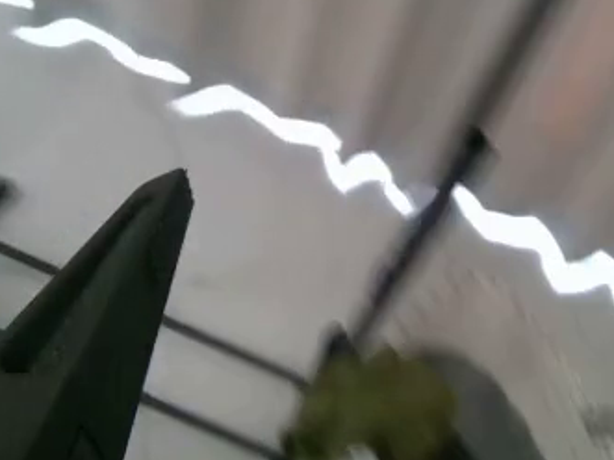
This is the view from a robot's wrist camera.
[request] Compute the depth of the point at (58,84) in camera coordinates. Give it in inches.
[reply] 56.2 inches, roughly.
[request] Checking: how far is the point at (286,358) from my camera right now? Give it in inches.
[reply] It's 45.1 inches away.
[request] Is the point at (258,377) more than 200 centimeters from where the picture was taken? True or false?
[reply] false
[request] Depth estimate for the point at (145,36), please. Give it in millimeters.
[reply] Its depth is about 1492 millimeters.
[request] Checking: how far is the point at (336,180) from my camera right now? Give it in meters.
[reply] 1.435 meters.
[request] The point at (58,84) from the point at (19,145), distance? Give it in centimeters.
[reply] roughly 20.4 centimeters
